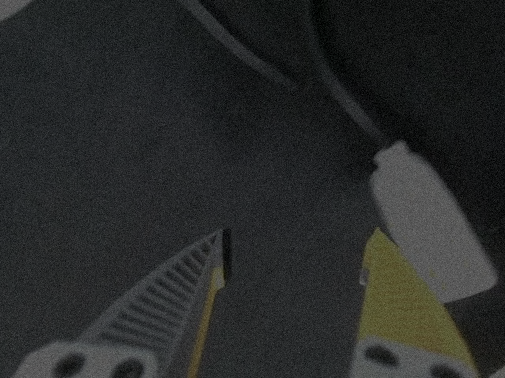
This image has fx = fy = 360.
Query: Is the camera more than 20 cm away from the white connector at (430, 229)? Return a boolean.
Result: false
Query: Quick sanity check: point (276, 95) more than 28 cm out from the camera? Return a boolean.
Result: false
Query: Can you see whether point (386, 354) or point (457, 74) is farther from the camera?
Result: It's point (457, 74).
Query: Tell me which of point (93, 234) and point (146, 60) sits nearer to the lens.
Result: Point (146, 60) sits closer.
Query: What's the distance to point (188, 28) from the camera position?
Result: Its depth is about 15.6 cm.
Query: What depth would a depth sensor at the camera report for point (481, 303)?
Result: Its depth is about 15.2 cm.
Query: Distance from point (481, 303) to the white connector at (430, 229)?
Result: The distance is about 5.2 cm.
